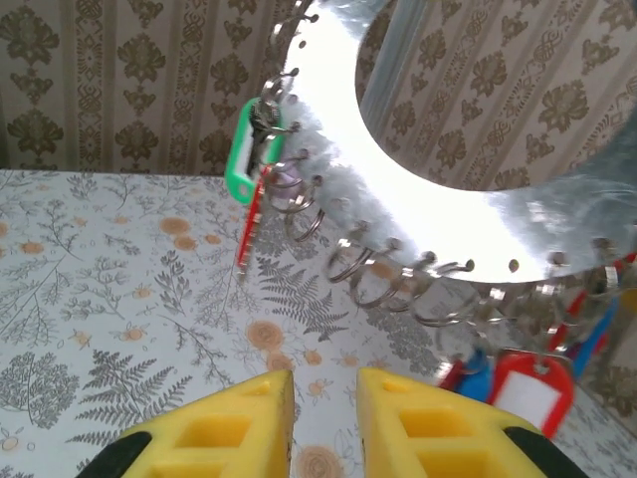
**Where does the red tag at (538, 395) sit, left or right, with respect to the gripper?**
right

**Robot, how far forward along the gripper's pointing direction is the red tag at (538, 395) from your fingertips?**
1.2 cm

